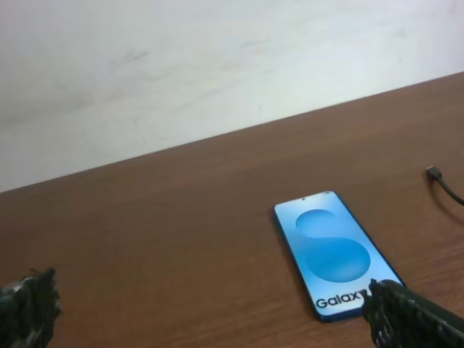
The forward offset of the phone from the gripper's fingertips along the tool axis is 6.8 in.
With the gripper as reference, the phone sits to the right.
